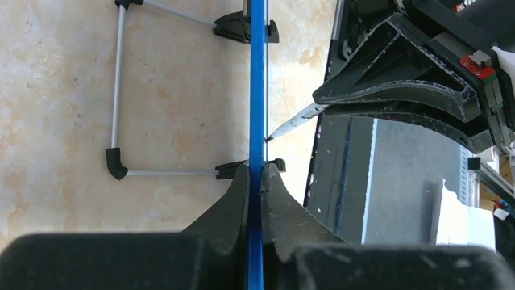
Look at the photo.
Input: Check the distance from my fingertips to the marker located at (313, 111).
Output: 14.4 cm
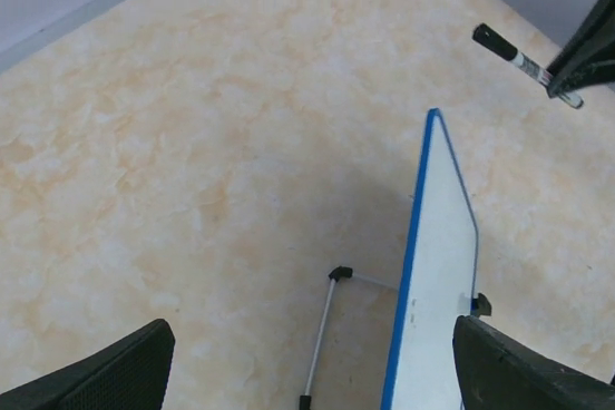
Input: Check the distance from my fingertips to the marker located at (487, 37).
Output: 29.4 cm
